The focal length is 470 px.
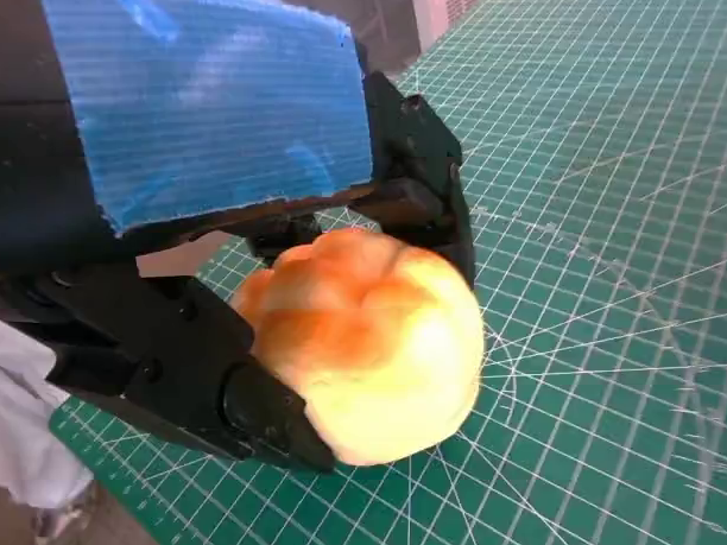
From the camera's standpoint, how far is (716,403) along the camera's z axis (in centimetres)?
13.4

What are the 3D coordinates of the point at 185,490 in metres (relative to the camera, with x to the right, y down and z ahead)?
(-0.060, 0.074, 0.157)

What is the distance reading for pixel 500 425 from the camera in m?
0.146

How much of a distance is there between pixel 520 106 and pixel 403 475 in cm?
20.7

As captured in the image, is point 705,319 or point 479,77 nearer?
point 705,319

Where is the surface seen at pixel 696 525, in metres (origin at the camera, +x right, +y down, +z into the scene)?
(0.085, 0.065, 0.117)

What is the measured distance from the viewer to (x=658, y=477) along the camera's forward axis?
0.126 m

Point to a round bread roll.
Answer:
(370, 343)

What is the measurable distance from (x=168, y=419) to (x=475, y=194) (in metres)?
0.176

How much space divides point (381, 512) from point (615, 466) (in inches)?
2.70

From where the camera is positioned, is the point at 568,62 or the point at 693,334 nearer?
the point at 693,334

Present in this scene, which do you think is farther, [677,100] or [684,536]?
[677,100]

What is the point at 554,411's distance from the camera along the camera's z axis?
0.474 ft

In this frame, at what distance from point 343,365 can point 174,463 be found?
9.6 centimetres

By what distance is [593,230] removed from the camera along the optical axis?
0.616 feet

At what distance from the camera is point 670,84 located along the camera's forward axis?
0.238 meters

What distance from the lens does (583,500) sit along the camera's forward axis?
12.7cm

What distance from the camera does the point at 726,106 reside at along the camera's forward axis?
21.7cm
